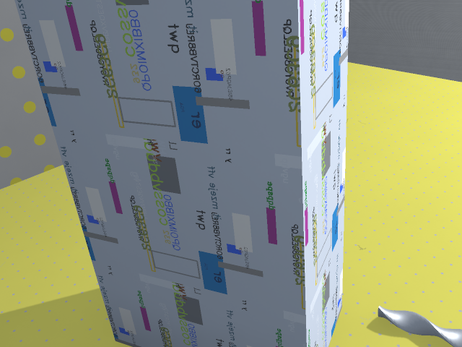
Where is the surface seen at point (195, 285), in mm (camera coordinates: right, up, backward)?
(-14, -44, -188)

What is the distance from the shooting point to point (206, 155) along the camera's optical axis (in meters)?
0.154

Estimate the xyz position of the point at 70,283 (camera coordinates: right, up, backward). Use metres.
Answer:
(-0.093, -0.063, -0.275)

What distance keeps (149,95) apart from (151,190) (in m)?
0.037

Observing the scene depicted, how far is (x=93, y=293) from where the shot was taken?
26.6 centimetres

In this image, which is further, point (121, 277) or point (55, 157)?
point (55, 157)

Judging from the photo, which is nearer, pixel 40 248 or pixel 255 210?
pixel 255 210

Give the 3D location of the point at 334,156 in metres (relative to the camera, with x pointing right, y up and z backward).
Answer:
(0.039, 0.006, -0.179)

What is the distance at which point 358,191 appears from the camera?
0.332m

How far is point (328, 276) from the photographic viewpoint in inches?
7.76

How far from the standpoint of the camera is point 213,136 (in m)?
0.150

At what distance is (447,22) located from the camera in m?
2.432

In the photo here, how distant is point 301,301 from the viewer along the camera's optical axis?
16.8 centimetres

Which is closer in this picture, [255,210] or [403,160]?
[255,210]

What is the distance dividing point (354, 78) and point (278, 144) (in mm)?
433

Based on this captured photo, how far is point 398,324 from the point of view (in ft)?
0.722

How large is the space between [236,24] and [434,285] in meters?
0.185

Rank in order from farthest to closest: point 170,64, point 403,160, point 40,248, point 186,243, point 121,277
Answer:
point 403,160
point 40,248
point 121,277
point 186,243
point 170,64

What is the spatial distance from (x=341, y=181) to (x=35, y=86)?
12.63 inches

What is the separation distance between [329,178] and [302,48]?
0.063 metres

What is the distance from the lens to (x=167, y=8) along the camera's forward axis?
13.5 cm

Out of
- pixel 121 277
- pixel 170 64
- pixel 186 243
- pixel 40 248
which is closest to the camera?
pixel 170 64
